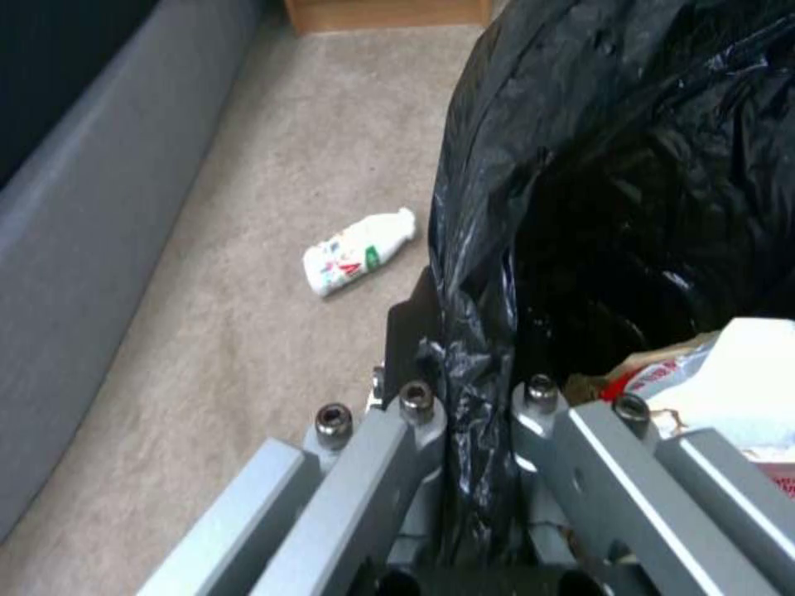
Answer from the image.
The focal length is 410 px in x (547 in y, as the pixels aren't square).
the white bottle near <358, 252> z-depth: 0.506 metres
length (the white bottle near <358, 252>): 0.152 metres
